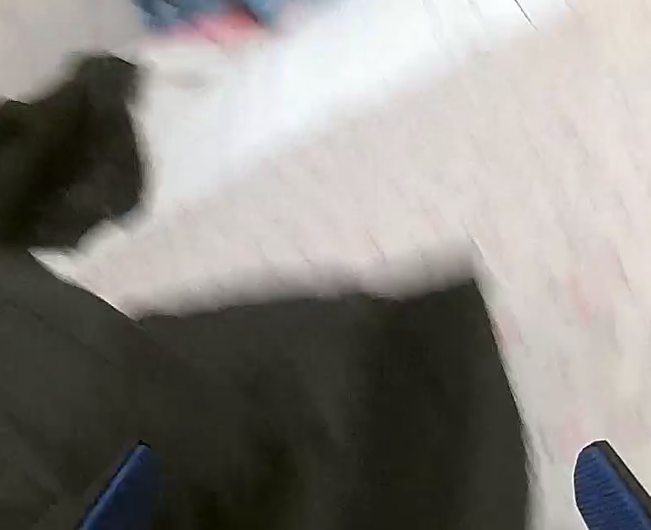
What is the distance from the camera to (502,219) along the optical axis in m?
0.322

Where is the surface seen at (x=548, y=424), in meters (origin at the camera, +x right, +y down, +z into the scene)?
(0.100, 0.071, 0.209)

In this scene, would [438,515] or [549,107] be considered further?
[549,107]

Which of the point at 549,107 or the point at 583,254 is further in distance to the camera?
the point at 549,107

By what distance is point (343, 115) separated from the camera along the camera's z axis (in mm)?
585

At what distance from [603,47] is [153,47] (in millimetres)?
784

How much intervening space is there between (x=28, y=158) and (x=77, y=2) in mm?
722

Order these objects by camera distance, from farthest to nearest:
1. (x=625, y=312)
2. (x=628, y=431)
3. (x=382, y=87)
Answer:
(x=382, y=87) > (x=625, y=312) > (x=628, y=431)

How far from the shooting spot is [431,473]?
0.165 m

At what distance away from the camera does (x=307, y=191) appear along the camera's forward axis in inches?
19.60

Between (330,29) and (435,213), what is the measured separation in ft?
1.724

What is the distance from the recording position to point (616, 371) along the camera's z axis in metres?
0.207

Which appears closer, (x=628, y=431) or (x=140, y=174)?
(x=628, y=431)

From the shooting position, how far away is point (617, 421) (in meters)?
0.190

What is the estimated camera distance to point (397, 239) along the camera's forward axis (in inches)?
14.57

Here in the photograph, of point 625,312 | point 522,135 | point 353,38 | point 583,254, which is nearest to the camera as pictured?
point 625,312

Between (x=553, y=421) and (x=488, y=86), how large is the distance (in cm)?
35.5

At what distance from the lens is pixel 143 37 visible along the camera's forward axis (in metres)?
1.085

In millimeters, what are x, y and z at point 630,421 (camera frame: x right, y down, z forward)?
(132, 66, 187)

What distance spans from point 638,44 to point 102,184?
71.4cm

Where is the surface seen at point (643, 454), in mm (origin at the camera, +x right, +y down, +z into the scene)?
(131, 77, 173)

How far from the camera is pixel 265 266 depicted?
1.447 feet

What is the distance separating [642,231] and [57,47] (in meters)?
1.419
